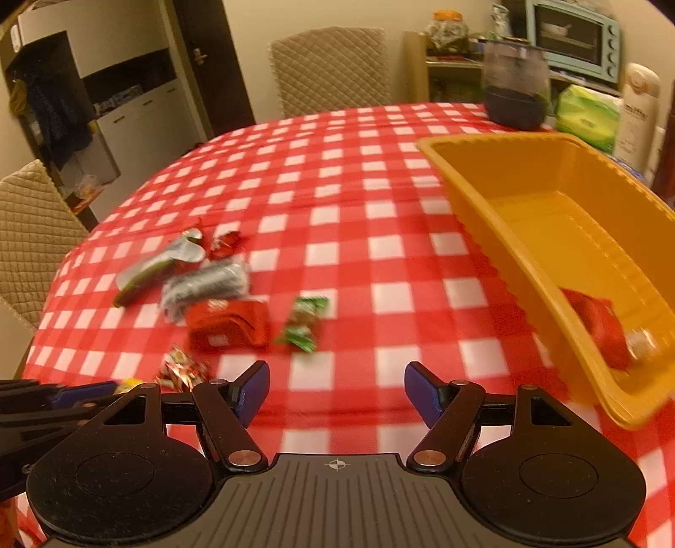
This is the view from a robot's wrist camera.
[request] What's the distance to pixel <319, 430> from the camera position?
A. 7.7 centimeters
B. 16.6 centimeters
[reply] B. 16.6 centimeters
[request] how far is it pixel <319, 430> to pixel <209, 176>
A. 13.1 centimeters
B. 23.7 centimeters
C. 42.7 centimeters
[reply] C. 42.7 centimeters
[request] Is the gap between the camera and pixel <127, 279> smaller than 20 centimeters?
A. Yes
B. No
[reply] B. No
